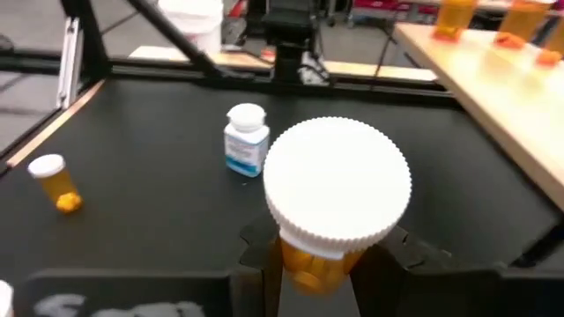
**In a depth map where nearer surfaces are rendered brighter, which of the white cap @ (337, 176) or the white bottle @ (248, 132) would appear brighter?
A: the white bottle
B: the white cap**
B

**A case fits the white cap @ (337, 176) snugly. Would there be room to spare if the white bottle @ (248, 132) were put in it instead?
A: no
B: yes**
A

**Along the camera's left-right direction, which way would the white cap @ (337, 176) have to move to get closer to the white bottle @ (248, 132): left or right?
A: left
B: right**
A

**In a mirrored copy of this image, which would be further right, the white bottle @ (248, 132) or the white cap @ (337, 176)?
A: the white cap
B: the white bottle**
B

**Would the white cap @ (337, 176) need a longer hook than the white bottle @ (248, 132) to pull it in to the camera?
A: no
B: yes**
A

**If a label said the white bottle @ (248, 132) is longer than the white cap @ (337, 176), would the label be inaccurate?
A: yes
B: no**
B

